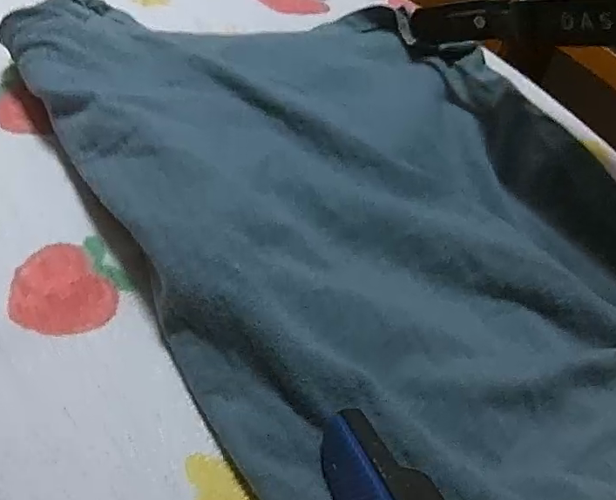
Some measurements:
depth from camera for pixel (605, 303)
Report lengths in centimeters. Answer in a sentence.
Pixel (605, 303) sits about 17.3 centimetres away.
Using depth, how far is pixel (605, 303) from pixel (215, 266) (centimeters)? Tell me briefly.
Looks like 13.9 centimetres.
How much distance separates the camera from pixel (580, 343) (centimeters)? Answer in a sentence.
The depth is 16.5 centimetres.
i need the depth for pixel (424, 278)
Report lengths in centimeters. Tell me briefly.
16.5 centimetres.
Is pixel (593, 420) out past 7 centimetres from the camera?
yep
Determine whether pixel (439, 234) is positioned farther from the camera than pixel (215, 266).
yep
